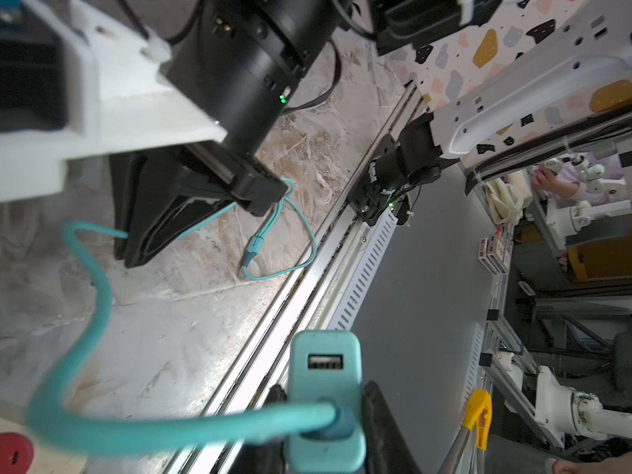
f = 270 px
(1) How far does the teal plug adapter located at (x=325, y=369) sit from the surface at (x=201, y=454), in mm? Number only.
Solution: 277
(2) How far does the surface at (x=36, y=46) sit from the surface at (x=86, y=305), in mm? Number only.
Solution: 237
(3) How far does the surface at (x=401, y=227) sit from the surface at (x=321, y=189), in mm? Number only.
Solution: 200
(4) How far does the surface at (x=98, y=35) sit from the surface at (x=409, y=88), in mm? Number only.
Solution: 688
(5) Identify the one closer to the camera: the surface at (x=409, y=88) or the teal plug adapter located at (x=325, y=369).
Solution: teal plug adapter located at (x=325, y=369)
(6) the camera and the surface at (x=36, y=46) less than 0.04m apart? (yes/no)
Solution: no
